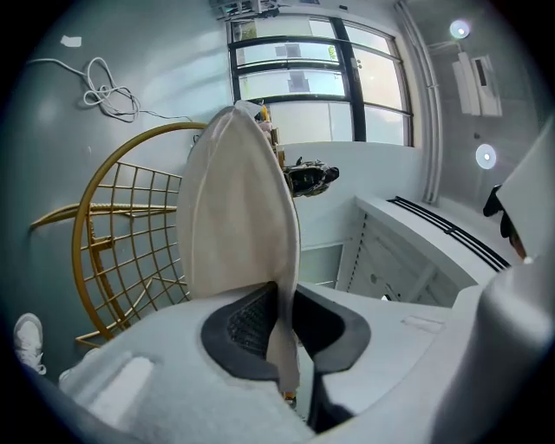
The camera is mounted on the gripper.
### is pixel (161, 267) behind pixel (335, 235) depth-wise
No.

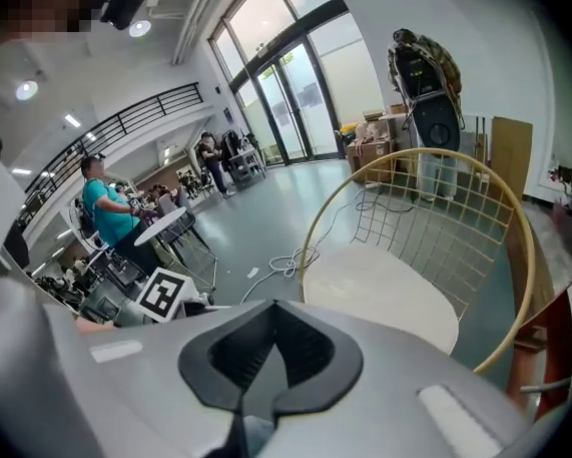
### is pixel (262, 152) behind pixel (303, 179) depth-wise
Yes.

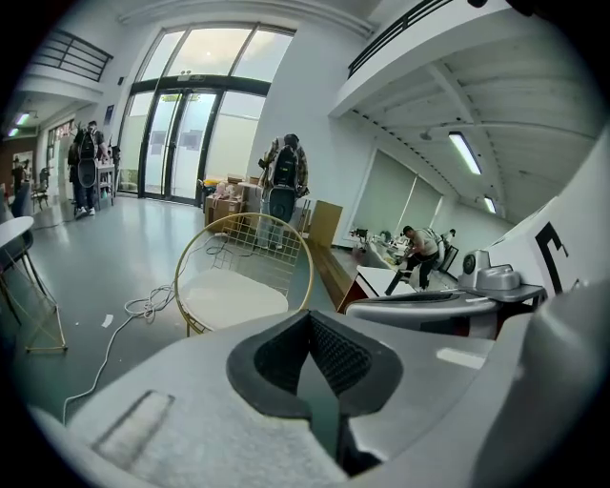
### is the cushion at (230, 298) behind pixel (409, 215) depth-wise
No.

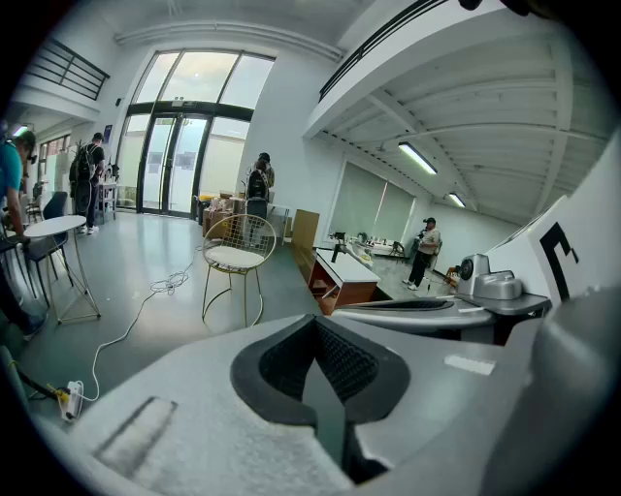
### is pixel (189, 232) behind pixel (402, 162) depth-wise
No.

